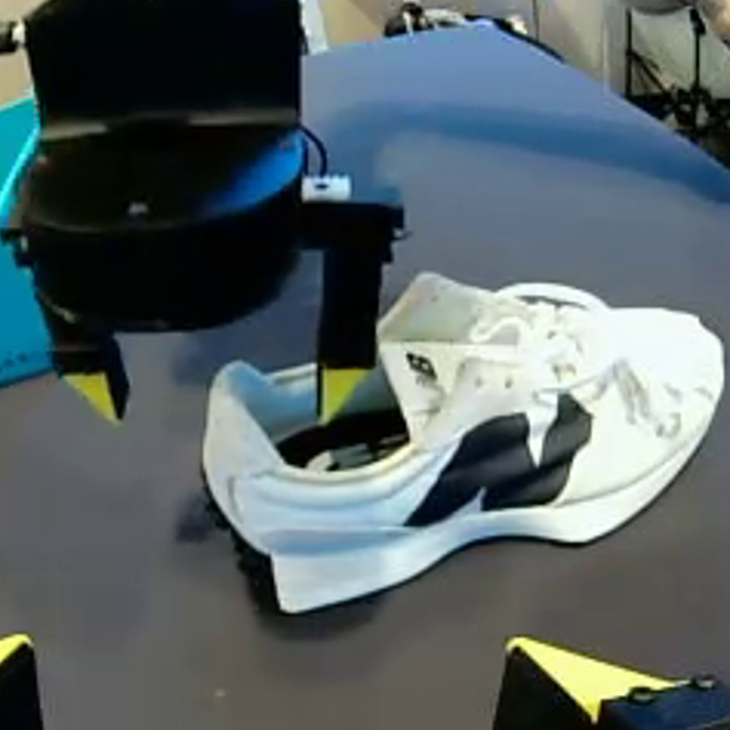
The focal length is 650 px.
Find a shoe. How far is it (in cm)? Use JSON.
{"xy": [522, 411], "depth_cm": 26.8}
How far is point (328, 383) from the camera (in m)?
0.257
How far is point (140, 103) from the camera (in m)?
0.147
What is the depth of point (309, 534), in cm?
28.0
